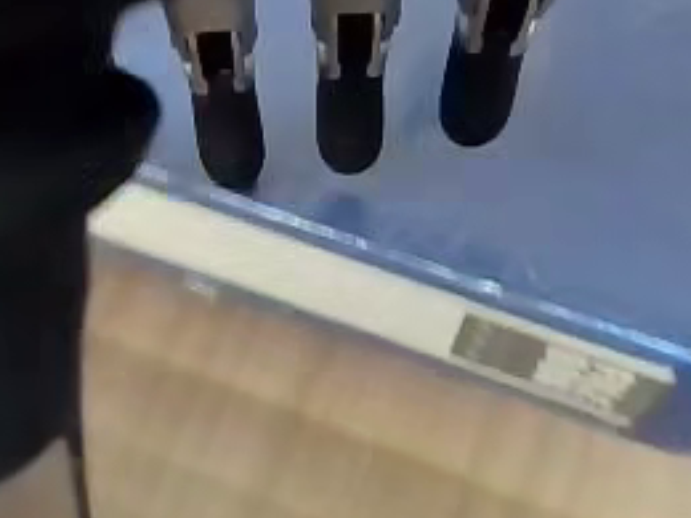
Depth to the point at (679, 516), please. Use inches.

Approximately 12.4 in

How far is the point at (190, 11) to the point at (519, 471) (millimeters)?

Approximately 242 mm

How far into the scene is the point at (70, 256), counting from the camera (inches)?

Approximately 2.0 in

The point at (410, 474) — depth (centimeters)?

Approximately 31.7 cm

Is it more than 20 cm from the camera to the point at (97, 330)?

Yes

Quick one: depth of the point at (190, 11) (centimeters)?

Approximately 13.6 cm

